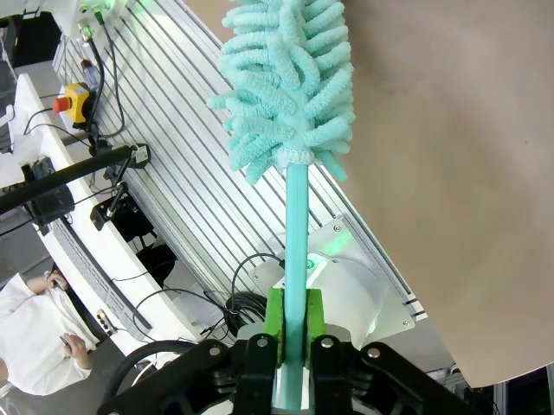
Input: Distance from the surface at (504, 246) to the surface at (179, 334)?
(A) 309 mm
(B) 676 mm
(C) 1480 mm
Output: B
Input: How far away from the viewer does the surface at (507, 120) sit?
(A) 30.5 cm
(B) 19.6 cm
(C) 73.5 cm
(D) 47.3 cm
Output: B
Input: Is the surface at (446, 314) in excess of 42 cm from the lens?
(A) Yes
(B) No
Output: B
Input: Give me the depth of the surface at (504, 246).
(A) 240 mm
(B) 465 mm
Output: A
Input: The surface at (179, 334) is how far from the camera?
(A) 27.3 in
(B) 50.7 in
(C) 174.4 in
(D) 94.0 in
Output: A
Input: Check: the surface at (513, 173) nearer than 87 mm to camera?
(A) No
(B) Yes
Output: A
